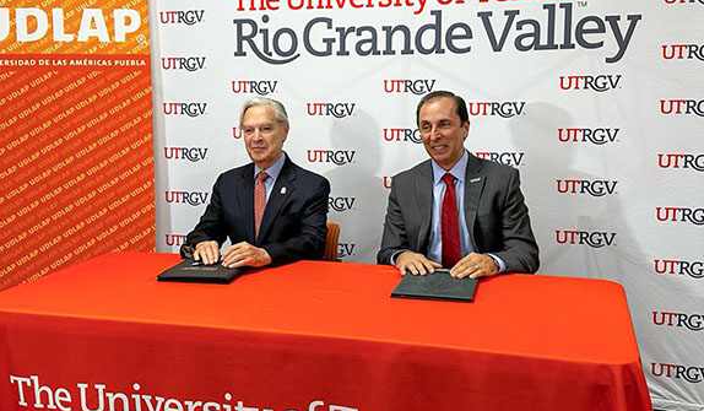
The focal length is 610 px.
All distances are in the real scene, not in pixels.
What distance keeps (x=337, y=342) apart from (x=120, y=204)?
2485 millimetres

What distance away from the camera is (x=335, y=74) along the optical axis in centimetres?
343

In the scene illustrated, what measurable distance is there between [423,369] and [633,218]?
82.8 inches

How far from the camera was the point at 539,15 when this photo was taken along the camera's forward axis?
3.12 meters

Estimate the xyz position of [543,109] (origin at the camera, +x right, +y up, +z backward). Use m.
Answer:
(1.01, 0.50, -3.19)

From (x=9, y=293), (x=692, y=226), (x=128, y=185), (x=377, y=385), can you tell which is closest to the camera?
(x=377, y=385)

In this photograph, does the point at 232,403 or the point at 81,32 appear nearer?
the point at 232,403

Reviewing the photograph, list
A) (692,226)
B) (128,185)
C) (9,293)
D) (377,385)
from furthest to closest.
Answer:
(128,185)
(692,226)
(9,293)
(377,385)

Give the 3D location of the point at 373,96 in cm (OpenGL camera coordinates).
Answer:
(12, 61, -340)

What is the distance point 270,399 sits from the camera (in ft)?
5.45

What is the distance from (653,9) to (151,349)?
9.08ft

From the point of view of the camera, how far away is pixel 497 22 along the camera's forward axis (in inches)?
125

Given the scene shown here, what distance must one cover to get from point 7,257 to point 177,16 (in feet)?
5.70

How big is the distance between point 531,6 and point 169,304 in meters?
2.37

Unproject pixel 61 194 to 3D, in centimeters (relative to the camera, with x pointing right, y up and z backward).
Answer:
(-172, 7, -357)

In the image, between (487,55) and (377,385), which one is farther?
(487,55)

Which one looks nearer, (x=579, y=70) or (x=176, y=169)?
(x=579, y=70)

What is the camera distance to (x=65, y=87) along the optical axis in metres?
3.51

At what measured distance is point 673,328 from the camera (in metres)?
3.19

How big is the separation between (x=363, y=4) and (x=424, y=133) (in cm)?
106

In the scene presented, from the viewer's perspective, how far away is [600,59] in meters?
3.08

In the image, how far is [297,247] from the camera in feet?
8.28

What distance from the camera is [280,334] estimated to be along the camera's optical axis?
1.61 meters
